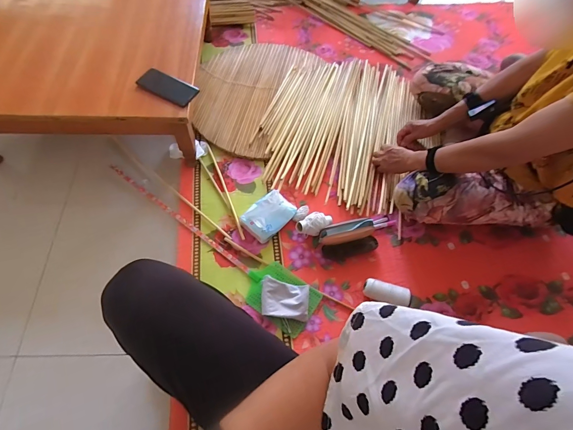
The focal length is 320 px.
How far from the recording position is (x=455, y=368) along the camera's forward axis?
19.9 centimetres

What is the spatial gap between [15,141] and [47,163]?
0.337ft

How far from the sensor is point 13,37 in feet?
2.835

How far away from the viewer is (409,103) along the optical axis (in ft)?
3.906

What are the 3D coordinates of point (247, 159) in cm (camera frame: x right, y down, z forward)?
(-12.7, -17.7, 101.0)

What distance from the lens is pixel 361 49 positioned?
4.280 feet

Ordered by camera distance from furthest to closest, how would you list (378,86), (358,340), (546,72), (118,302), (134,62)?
1. (378,86)
2. (134,62)
3. (546,72)
4. (118,302)
5. (358,340)

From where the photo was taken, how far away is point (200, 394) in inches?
14.50

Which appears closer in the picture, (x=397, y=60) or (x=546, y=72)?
(x=546, y=72)

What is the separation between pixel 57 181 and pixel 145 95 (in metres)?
0.499

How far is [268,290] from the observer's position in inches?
31.31

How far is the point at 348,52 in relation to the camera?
1.300 meters

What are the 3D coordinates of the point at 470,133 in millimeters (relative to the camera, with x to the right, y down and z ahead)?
(581, -257, 1050)

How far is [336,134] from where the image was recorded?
1068 millimetres

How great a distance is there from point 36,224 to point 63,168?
20.0 centimetres

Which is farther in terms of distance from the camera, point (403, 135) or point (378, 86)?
point (378, 86)

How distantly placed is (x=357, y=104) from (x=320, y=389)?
104.0 cm

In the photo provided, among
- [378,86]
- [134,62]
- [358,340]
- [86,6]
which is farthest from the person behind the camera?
[378,86]

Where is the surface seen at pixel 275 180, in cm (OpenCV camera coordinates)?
(-3.4, -10.2, 95.7)

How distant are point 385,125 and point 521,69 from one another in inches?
15.09

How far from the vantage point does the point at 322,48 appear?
1288 millimetres

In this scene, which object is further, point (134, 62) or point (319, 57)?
point (319, 57)

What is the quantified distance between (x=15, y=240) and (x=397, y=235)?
1178 mm
